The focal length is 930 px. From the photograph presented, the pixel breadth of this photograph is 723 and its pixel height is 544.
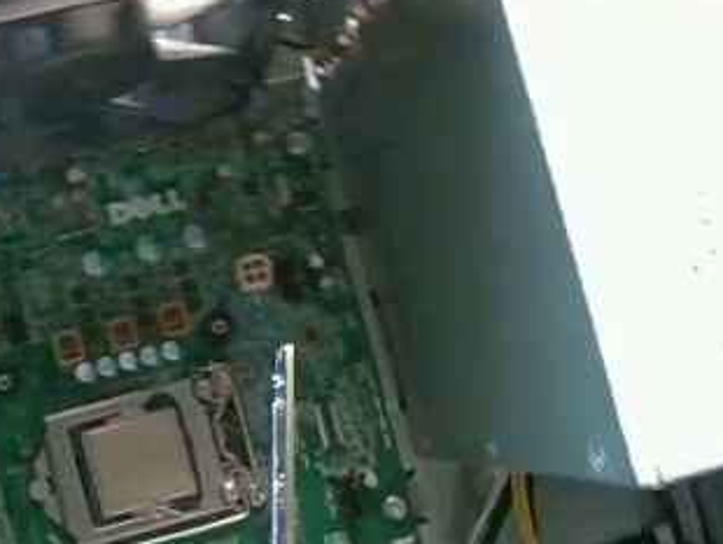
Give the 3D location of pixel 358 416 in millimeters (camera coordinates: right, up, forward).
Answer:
(-1, -51, 324)

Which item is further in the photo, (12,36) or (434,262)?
(434,262)

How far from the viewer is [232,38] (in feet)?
0.787

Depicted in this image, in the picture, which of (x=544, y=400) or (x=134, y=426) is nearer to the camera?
(x=544, y=400)

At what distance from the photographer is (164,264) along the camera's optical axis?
316mm

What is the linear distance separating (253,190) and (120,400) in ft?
0.285

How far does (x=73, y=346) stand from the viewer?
0.975 ft

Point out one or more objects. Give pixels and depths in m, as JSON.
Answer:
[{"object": "motherboard", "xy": [22, 337], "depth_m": 0.300}]

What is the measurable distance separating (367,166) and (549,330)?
11.9 cm

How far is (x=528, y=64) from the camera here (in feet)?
0.655

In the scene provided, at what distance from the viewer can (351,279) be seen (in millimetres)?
332

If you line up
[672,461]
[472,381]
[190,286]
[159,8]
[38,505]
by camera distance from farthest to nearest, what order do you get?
1. [190,286]
2. [38,505]
3. [472,381]
4. [159,8]
5. [672,461]

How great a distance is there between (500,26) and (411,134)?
0.229 ft

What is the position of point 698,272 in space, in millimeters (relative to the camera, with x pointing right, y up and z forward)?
(68, -1, 201)

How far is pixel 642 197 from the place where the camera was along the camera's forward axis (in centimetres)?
20.0

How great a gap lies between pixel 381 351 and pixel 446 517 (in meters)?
0.065

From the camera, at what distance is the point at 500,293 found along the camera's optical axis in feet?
0.773

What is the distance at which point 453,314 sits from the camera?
0.885 ft
